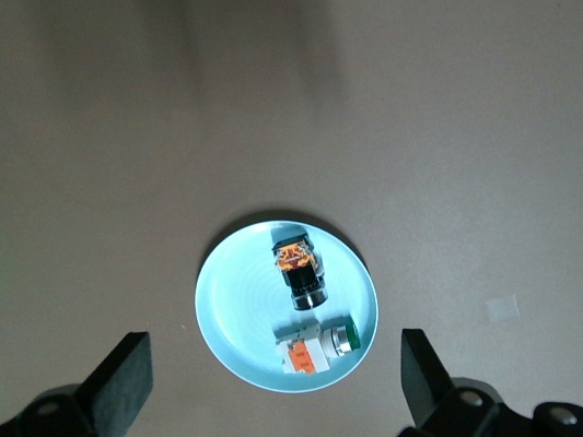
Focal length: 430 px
Query: Ignore everything else; how wide is the light blue plate near [244, 310]? Answer in a sentence.
Result: Side to side, the width of the light blue plate near [244, 310] is about 183 mm.
Query: camera to the light blue plate near [244, 310] distance pls
Answer in a sentence.
Result: The light blue plate near [244, 310] has a depth from the camera of 441 mm.
